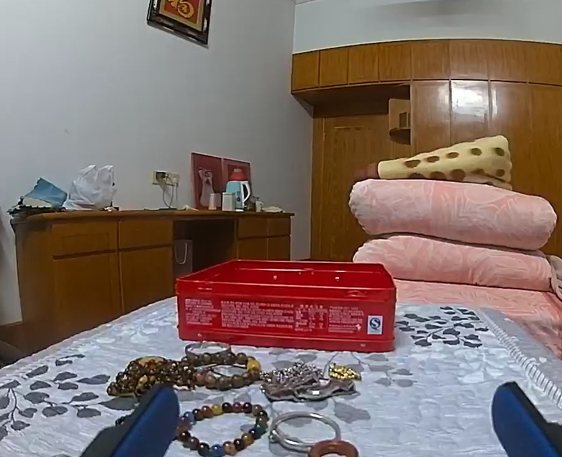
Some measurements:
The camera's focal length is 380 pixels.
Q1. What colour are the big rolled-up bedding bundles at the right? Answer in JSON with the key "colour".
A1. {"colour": "pink"}

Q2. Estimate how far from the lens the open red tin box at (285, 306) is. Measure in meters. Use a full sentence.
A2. Looking through the camera, the open red tin box at (285, 306) is about 0.39 metres away.

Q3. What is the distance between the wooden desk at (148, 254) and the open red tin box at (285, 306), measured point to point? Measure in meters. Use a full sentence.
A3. The straight-line distance between the wooden desk at (148, 254) and the open red tin box at (285, 306) is 1.68 metres.

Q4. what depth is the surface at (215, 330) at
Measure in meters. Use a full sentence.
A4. The surface at (215, 330) has a depth from the camera of 0.40 metres.

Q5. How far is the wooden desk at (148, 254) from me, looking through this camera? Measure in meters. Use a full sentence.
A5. The distance between the camera and the wooden desk at (148, 254) comes out to 1.92 metres.

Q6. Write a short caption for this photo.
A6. Jewellery and a tin on a bed

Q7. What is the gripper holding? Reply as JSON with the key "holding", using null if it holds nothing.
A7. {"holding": null}

